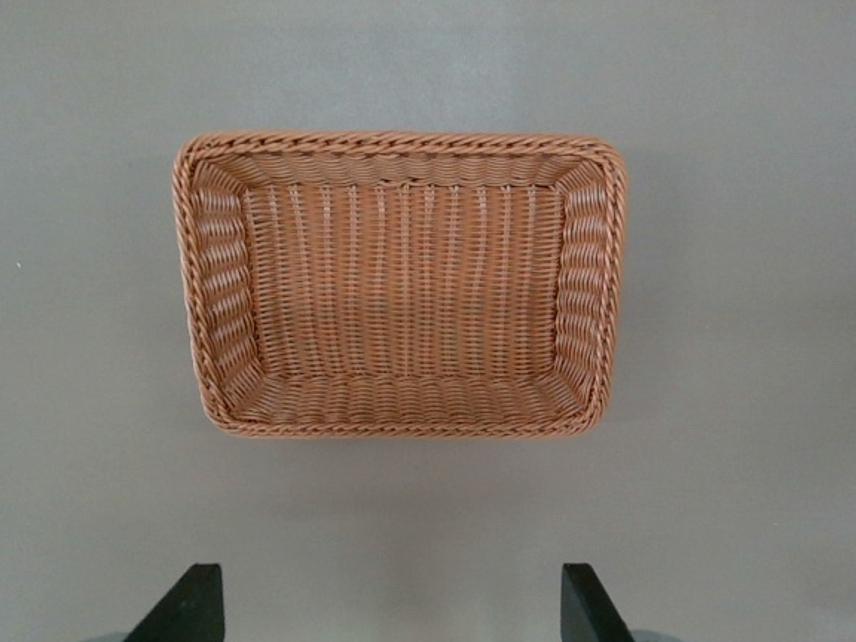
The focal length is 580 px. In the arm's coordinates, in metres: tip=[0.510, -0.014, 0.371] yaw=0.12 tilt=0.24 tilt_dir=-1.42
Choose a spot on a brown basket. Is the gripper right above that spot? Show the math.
Brown basket: pixel (397, 284)
Where the gripper would land: (413, 293)
Error right in the image: about -0.014 m
Error up in the image: about 0.009 m
Image right, in the arm's axes = (cos(yaw), sin(yaw)) = (cos(0.12), sin(0.12)) = (0.993, 0.120)
Image up, in the arm's axes = (-sin(yaw), cos(yaw)) = (-0.120, 0.993)
Move = error right * image right + error up * image up = -0.014 * (0.993, 0.120) + 0.009 * (-0.120, 0.993) = (-0.015, 0.007) m
Target = tip + move = (0.510, -0.014) + (-0.015, 0.007) = (0.495, -0.007) m
Length of the move = sqrt((-0.015)^2 + 0.007^2) = 0.017 m
Lined up (within 0.02 m)? 0.017 < 0.02, so yes
